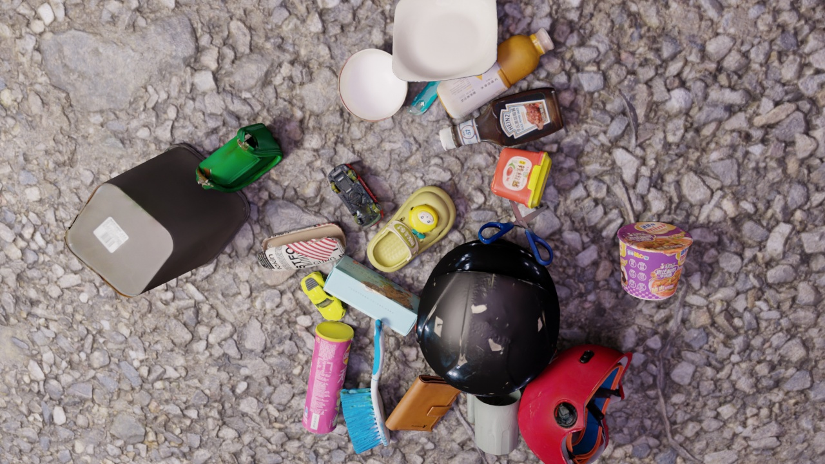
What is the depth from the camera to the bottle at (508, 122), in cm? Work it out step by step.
Opposite edges: (440, 140), (559, 105)
Real size parallel to the image plane ≈ 20.2 cm
Size in the image = sqrt((559 - 440)^2 + (140 - 105)^2) = 124 px
Focal length ≈ 590 px
Depth = focal length * real size / size in the image = 590 * 20.2 / 124 = 96.1 cm
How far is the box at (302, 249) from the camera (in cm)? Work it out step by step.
Opposite edges: (258, 258), (345, 239)
Real size parallel to the image plane ≈ 16.3 cm
Size in the image = sqrt((345 - 258)^2 + (258 - 239)^2) = 89 px
Depth = focal length * real size / size in the image = 590 * 16.3 / 89 = 108.1 cm
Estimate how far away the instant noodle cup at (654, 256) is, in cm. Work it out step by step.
Opposite edges: (654, 221), (654, 300)
Real size parallel to the image plane ≈ 12.8 cm
Size in the image = 300 - 221 = 79 px
Depth = focal length * real size / size in the image = 590 * 12.8 / 79 = 95.6 cm
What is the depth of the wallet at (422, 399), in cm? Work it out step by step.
Opposite edges: (438, 376), (399, 430)
Real size parallel to the image plane ≈ 12.5 cm
Size in the image = sqrt((438 - 399)^2 + (430 - 376)^2) = 67 px
Depth = focal length * real size / size in the image = 590 * 12.5 / 67 = 110.1 cm
